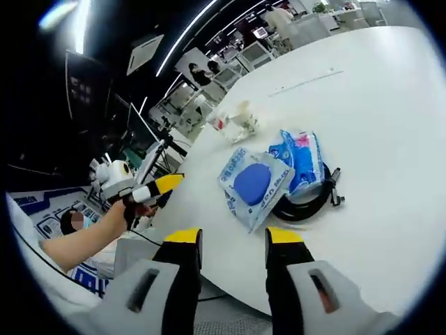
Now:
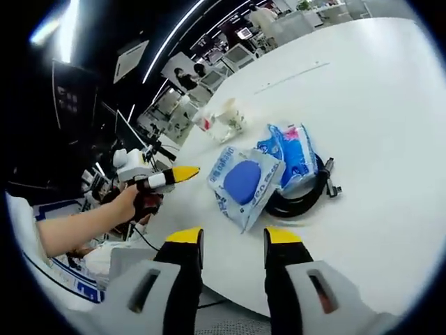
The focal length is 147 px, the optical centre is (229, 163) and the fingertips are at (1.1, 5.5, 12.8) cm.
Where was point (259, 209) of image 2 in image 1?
[266, 212]
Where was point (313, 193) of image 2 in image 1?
[318, 200]
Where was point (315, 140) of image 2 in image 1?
[324, 148]
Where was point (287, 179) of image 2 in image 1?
[295, 185]
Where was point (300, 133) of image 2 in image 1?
[310, 141]
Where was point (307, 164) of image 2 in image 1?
[315, 172]
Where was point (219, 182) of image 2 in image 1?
[230, 182]
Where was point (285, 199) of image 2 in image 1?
[292, 203]
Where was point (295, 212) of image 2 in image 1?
[300, 217]
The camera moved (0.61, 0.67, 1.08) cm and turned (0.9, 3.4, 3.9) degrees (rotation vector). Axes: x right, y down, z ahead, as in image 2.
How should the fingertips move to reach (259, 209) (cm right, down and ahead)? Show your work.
In image 1: (266, 212)
Lens distortion: small
Corrected for the turn = (266, 212) rotated by (-0.9, -3.4, -3.9) degrees = (260, 212)
Disparity in y = 212 − 209 = 3 px, too small to triangulate
Depth ≈ 17.1 cm
Right of the camera ≈ 3.6 cm
Down from the camera ≈ 5.6 cm
Offset = (right, down, depth) − fingertips = (3.6, 5.6, 17.1) − (1.1, 5.5, 12.8) = (2.5, 0.1, 4.3) cm
Is that point where the fingertips would close? no
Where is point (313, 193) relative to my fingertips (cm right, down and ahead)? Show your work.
In image 1: (318, 200)
Lens distortion: too large to triangulate
Depth ≈ 16.0 cm
Right of the camera ≈ 10.4 cm
Down from the camera ≈ 3.7 cm
Offset = (right, down, depth) − fingertips = (10.4, 3.7, 16.0) − (1.1, 5.5, 12.8) = (9.3, -1.8, 3.2) cm
Is that point where the fingertips would close? no
